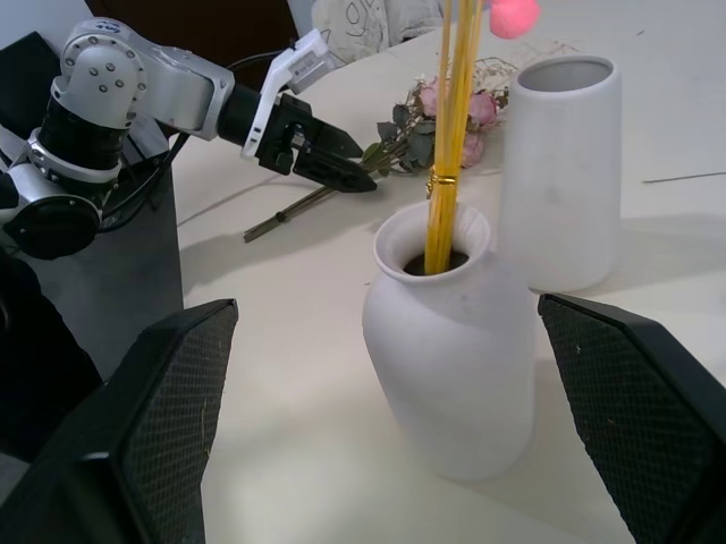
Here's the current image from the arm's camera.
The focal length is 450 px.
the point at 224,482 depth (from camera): 26.4 centimeters
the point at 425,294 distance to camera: 17.1 centimeters
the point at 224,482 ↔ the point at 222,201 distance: 32.4 centimeters
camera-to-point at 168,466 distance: 6.4 centimeters
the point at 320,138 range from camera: 39.3 centimeters
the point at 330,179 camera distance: 39.9 centimeters
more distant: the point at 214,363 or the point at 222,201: the point at 222,201
